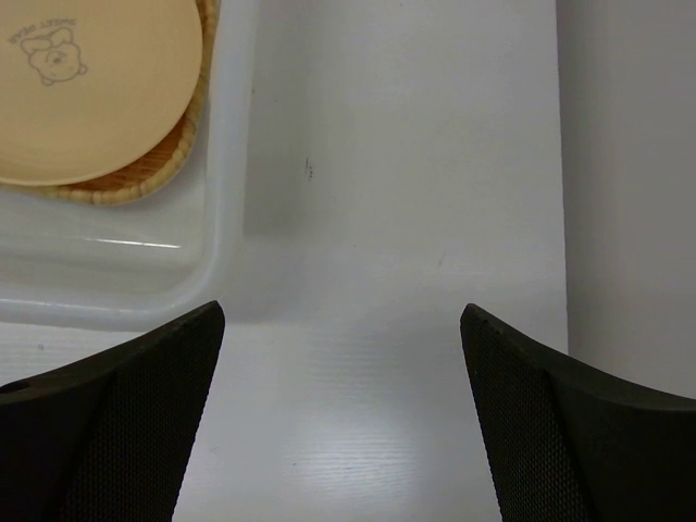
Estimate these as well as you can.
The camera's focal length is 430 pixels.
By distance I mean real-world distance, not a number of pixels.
- What's the distance between pixel (512, 87) and pixel (535, 320)?
- ~8 inches
- Tell me the distance from the viewpoint to pixel (512, 87).
- Close to 15 inches.
- distance pixel (210, 26) and pixel (293, 330)
- About 9 inches apart.
- How far from the camera would you say pixel (535, 320) is?
- Looks like 15 inches.
- What distance separates pixel (186, 493) from the camera?
- Its depth is about 12 inches.
- Looking at this photo, what's the depth of pixel (266, 291)?
- Maybe 13 inches.
- How much distance separates the camera from pixel (293, 330)?
- 13 inches.
- I'd like the distance from the camera to pixel (235, 501).
- It's roughly 12 inches from the lens.
